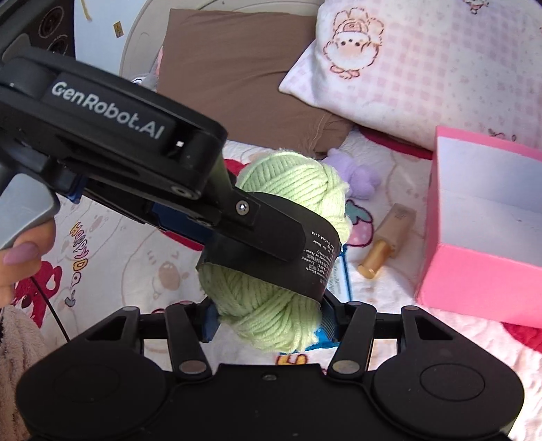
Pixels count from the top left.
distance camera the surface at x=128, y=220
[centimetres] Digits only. 46.8
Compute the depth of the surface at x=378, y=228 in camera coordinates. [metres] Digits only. 0.303
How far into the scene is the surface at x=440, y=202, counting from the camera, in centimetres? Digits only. 19.7
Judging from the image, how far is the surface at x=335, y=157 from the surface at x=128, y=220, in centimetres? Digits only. 40.6
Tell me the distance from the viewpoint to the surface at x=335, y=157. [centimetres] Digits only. 38.7
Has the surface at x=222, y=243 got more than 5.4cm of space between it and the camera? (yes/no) yes
